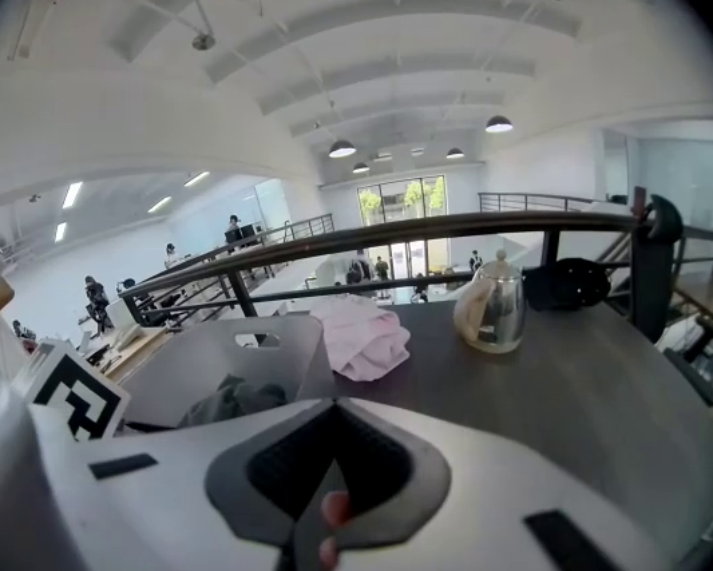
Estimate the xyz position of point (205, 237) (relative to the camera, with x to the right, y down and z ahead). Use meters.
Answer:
(-4.457, -1.498, 4.984)

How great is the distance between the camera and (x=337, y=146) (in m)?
3.309

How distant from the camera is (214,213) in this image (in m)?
4.807

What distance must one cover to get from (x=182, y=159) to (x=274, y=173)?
237.7 centimetres

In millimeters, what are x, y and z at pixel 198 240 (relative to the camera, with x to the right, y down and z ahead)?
(-4743, -1449, 5003)

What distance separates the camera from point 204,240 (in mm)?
5011

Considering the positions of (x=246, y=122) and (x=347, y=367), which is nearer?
(x=347, y=367)

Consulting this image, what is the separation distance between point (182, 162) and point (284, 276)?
2653 mm

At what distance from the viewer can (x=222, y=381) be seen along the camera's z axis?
0.912 feet

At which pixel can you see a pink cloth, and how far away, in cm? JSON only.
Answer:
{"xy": [363, 333], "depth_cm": 42.9}

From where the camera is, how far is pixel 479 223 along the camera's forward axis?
2.154 ft

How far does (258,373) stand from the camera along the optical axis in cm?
28.2

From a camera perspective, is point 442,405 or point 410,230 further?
point 410,230

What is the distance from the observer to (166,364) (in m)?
0.211

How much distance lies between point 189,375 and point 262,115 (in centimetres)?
506.4

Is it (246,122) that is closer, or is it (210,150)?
(210,150)

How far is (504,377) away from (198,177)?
6.075 metres

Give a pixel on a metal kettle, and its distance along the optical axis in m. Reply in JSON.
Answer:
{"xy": [492, 306], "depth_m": 0.396}

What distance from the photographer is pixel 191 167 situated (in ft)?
6.393
